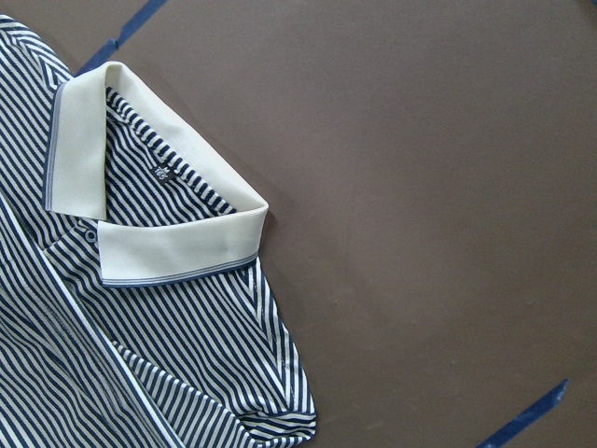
Quick check: how far is the collar at (159, 246) from pixel (346, 123) (mm)? Number only. Answer: 162
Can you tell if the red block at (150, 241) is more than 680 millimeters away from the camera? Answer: not in view
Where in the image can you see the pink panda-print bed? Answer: not in this picture
